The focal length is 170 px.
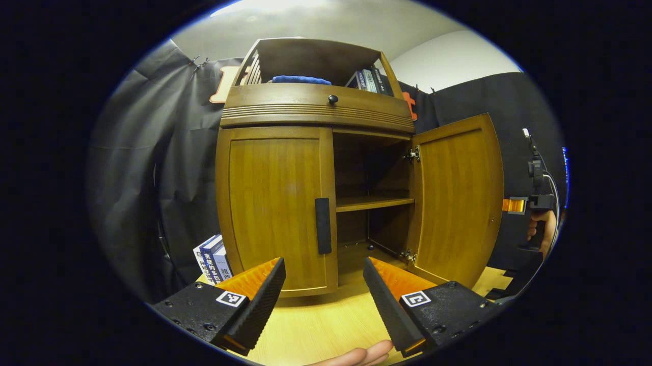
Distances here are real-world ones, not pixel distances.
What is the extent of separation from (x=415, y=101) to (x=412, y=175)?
936 millimetres

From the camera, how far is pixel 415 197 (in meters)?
0.44

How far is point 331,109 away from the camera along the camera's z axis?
0.36m

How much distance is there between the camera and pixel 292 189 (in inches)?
13.42

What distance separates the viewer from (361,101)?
0.39 metres

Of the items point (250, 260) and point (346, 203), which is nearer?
point (250, 260)

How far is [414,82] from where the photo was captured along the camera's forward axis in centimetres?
105.9

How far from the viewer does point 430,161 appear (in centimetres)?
37.1

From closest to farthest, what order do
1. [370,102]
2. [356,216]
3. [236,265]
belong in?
1. [236,265]
2. [370,102]
3. [356,216]

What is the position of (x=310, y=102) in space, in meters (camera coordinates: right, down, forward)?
(-0.036, -0.231, 0.353)

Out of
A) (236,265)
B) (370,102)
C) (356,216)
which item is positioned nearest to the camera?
(236,265)

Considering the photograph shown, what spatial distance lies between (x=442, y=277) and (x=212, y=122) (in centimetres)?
111.2

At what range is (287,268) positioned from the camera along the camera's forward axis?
0.34m

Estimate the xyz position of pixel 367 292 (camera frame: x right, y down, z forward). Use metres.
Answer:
(0.147, 0.424, 0.433)

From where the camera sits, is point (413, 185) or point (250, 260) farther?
point (413, 185)

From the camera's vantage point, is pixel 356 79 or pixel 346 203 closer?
pixel 346 203

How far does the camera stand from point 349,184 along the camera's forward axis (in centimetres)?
73.7

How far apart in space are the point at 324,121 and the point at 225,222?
0.34 metres

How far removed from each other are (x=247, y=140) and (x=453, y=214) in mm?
518

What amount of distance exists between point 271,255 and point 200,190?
0.53 metres

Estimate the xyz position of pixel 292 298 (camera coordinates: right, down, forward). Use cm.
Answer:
(-11.0, 43.5, 41.5)

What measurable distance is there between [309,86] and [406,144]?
353mm

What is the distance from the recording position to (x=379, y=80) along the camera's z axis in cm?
52.3
